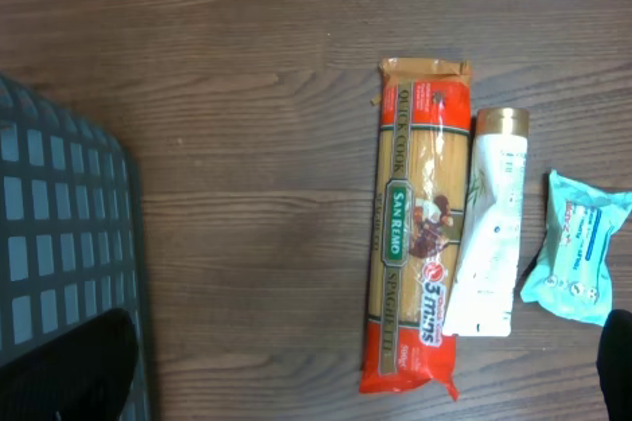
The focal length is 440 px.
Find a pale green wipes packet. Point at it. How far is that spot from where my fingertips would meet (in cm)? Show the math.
Where the fingertips would meet: pixel (355, 334), depth: about 9.5 cm
Pale green wipes packet: pixel (569, 285), depth: about 39.5 cm
Ahead = object depth - fingertip depth = 39.5 - 9.5 = 30.0 cm
Right of the fingertips: about 19.1 cm
Down from the fingertips: about 6.3 cm
Total distance = sqrt(ahead^2 + right^2 + down^2) = sqrt(30.0^2 + 19.1^2 + 6.3^2) = 36.1 cm
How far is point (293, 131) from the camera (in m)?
0.451
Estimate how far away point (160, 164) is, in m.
0.457
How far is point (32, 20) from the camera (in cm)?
47.8
